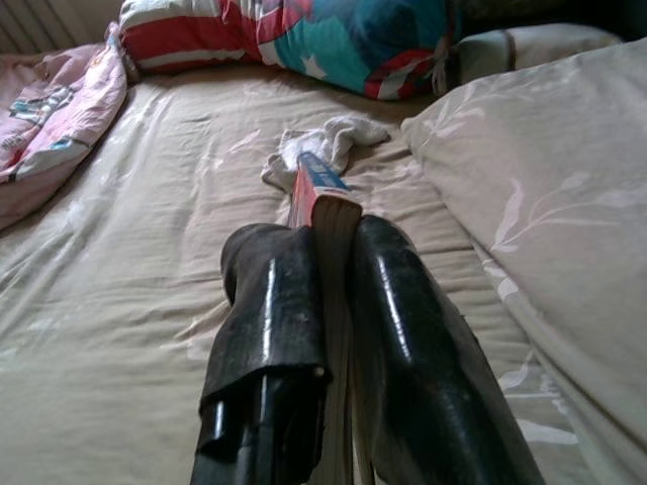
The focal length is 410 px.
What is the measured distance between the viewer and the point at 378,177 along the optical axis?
62.3 centimetres

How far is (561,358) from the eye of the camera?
30.9 cm

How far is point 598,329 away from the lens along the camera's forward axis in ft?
0.967

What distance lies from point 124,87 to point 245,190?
54.8 centimetres

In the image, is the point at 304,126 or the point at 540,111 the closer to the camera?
the point at 540,111

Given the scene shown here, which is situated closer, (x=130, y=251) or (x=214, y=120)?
(x=130, y=251)

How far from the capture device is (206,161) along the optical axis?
74.3cm

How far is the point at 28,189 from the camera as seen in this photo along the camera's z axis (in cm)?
71.0

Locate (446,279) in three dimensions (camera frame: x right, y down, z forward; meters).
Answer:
(0.143, 0.047, 0.459)

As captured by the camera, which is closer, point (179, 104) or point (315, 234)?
point (315, 234)

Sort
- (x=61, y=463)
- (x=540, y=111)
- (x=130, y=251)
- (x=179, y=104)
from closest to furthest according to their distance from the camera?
(x=61, y=463)
(x=540, y=111)
(x=130, y=251)
(x=179, y=104)

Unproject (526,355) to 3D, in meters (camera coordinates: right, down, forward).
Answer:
(0.188, 0.106, 0.365)

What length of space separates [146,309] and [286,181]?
27.1cm

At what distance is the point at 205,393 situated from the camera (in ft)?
0.214

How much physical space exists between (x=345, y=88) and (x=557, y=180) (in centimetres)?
49.3

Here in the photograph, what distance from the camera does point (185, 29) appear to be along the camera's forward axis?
947mm

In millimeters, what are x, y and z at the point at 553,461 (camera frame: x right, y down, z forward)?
(174, 166, 299)

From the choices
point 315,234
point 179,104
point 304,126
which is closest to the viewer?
point 315,234

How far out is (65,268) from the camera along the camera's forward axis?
0.595 meters

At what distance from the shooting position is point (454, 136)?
0.522 m

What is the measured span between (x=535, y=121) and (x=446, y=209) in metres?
0.146

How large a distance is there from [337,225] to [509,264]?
0.338 meters

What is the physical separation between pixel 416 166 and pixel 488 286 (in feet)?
0.802
